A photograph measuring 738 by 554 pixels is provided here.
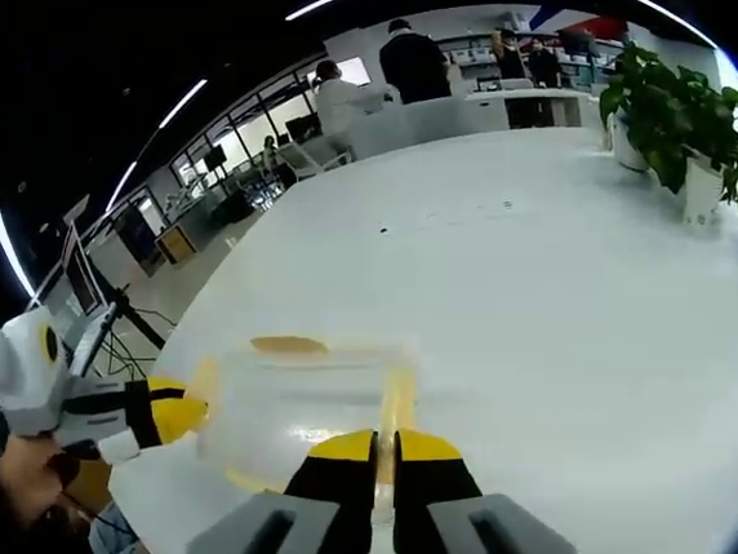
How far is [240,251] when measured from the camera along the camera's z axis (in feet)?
2.24

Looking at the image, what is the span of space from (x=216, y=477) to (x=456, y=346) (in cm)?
28.8

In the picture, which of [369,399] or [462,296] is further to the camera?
[462,296]

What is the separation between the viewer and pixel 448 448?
0.269 ft

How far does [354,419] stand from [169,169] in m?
6.76

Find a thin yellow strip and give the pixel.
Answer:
(396, 402)

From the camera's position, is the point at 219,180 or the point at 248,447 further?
the point at 219,180

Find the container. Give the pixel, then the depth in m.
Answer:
[309, 394], 0.226 m

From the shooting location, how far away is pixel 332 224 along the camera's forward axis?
0.56m

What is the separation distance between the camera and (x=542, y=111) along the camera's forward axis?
94.26 inches

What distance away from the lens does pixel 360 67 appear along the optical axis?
7.310 feet

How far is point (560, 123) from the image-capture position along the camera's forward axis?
7.123 feet

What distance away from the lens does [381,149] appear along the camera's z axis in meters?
0.94

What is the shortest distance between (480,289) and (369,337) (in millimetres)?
128

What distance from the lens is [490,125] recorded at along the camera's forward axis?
215.7 centimetres

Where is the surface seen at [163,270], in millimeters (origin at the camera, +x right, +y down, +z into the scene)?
(-4112, -221, 4292)

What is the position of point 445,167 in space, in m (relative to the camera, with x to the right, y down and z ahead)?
(0.182, -0.270, 0.604)

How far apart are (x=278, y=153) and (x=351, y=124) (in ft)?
4.93

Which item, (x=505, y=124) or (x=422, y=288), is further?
(x=505, y=124)
